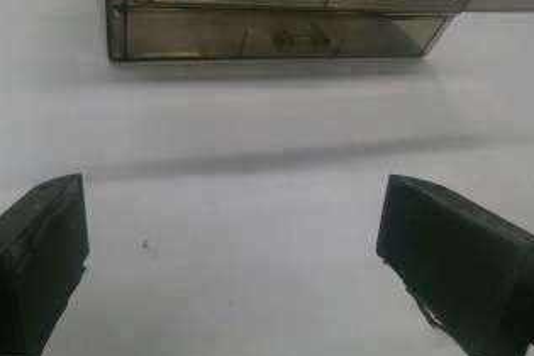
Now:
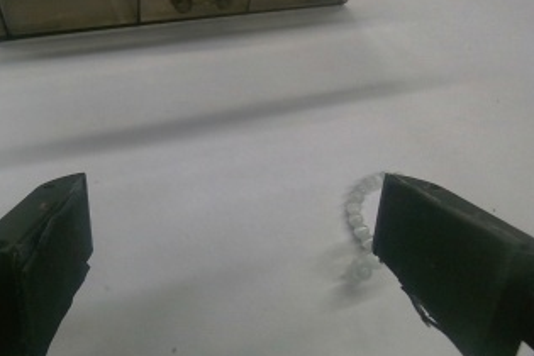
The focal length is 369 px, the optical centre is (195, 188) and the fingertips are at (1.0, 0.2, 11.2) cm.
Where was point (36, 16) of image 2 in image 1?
[154, 42]
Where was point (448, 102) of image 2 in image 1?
[528, 160]
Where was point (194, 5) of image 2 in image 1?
[294, 47]
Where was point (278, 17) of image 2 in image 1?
[363, 64]
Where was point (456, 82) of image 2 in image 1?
out of view
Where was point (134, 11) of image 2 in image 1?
[238, 46]
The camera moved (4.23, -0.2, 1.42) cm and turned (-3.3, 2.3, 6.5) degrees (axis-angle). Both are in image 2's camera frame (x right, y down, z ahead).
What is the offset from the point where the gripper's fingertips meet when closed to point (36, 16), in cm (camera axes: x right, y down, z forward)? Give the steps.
In image 1: (154, 42)
Lens distortion: small
Corrected for the turn = (154, 42) rotated by (3.3, -2.3, -6.5) degrees = (120, 23)
Disparity in x = 120 - 36 = 84 px
Pixels from centre = 120 - 195 = -75 px
Depth = (focal length * move right - pixels from centre * move ahead) / disparity = (369 * 4.23 - (-75) * 1.42) / 84 = (1560.87 - (-106.5)) / 84 = 1667.37 / 84 = 19.8 cm
Right of the camera = (x - centre x) * depth / focal length = (36 - 195) * 19.8 / 369 = -8.5 cm
Down from the camera = (y - centre y) * depth / focal length = (16 - 188) * 19.8 / 369 = -9.2 cm
From the fingertips = (right, down, depth) - fingertips = (-8.5, -9.2, 19.8) - (1.0, 0.2, 11.2) = (-9.5, -9.4, 8.6) cm
Between the fingers? no
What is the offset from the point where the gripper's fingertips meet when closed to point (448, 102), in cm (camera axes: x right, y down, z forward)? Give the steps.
In image 1: (528, 160)
Lens distortion: small
Corrected for the turn = (528, 160) rotated by (3.3, -2.3, -6.5) degrees = (499, 104)
Disparity in x = 499 - 448 = 51 px
Pixels from centre = 499 - 195 = 304 px
Depth = (focal length * move right - pixels from centre * move ahead) / disparity = (369 * 4.23 - 304 * 1.42) / 51 = (1560.87 - 431.68) / 51 = 1129.19 / 51 = 22.1 cm
Right of the camera ~ 15.3 cm
Down from the camera ~ -5.2 cm
From the fingertips = (right, down, depth) - fingertips = (15.3, -5.2, 22.1) - (1.0, 0.2, 11.2) = (14.3, -5.4, 10.9) cm
Between the fingers? no
